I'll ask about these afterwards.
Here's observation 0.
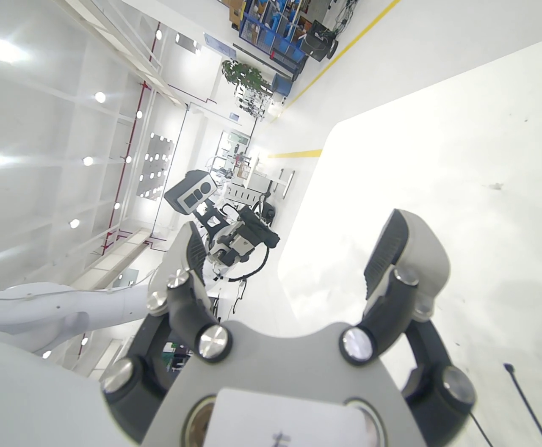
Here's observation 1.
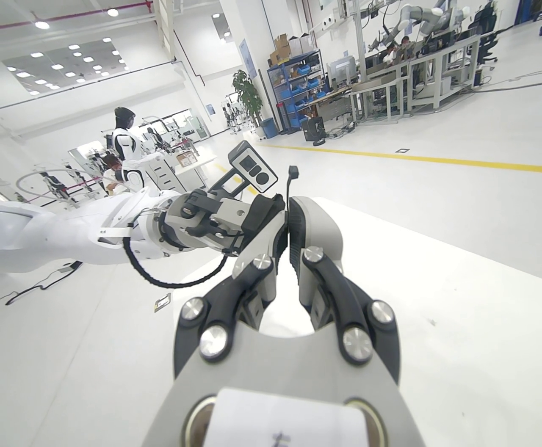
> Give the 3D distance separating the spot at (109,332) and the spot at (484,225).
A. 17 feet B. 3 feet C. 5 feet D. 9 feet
D
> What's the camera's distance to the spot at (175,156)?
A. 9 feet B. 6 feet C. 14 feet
A
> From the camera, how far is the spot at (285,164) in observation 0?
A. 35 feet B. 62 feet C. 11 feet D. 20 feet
C
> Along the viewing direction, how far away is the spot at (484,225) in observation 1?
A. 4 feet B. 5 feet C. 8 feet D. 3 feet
A
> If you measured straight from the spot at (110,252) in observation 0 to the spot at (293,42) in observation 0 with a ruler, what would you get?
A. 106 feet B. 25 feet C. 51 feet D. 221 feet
B
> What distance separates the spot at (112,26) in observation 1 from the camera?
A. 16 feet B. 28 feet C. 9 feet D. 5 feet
A
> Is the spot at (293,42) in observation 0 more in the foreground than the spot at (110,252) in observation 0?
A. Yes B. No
A
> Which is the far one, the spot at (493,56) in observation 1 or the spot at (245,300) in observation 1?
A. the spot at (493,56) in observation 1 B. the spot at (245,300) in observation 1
A
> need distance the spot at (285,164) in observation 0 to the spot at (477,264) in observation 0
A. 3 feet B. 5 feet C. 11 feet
C
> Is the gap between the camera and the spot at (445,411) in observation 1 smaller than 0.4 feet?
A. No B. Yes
A
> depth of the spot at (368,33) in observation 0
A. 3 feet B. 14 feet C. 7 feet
C
